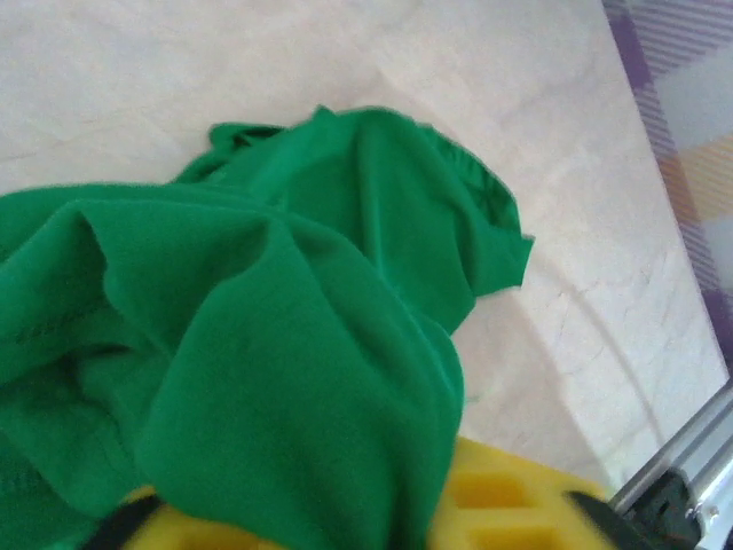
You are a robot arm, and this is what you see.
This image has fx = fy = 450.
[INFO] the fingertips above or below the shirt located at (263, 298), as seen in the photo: Below.
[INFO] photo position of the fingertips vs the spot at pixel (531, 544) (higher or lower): Higher.
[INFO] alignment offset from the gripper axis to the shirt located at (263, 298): 1.7 centimetres to the left; 3.6 centimetres up.
